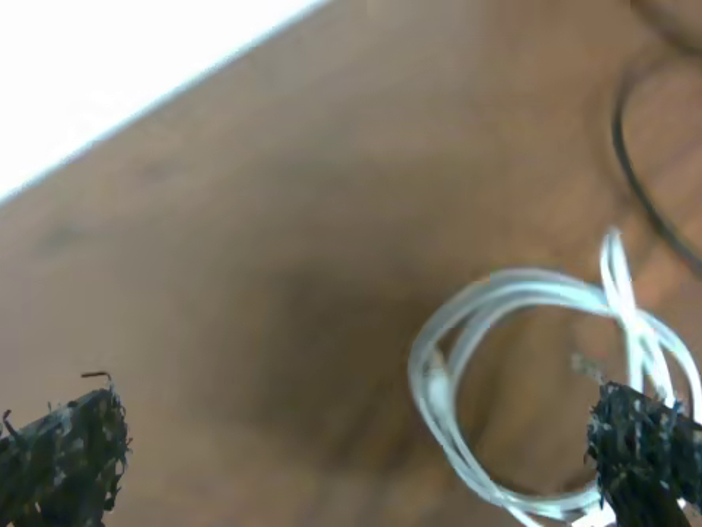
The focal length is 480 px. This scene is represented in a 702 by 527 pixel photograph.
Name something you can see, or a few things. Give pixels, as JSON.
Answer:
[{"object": "thin black cable", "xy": [650, 211]}, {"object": "white cable", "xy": [524, 384]}]

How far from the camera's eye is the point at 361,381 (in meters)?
0.219

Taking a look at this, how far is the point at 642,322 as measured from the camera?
20.7cm

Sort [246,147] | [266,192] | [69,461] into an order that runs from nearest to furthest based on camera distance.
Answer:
1. [69,461]
2. [266,192]
3. [246,147]

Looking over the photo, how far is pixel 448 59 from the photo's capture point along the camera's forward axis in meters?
0.325

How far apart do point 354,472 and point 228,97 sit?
27.8cm

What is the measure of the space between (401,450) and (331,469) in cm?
3.1

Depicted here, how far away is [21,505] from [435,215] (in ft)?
0.724

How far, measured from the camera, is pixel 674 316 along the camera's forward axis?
20.6 centimetres

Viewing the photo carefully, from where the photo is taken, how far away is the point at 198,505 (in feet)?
0.672

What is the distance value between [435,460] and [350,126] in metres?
0.208

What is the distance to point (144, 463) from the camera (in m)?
0.219

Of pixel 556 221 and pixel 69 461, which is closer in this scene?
pixel 69 461

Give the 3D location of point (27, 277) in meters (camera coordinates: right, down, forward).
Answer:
(-0.207, 0.009, 0.298)

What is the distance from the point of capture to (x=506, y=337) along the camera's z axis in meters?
0.216

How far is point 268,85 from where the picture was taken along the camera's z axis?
0.351 m

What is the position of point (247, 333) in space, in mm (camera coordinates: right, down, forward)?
(-53, 36, 245)

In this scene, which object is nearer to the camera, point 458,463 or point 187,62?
point 458,463
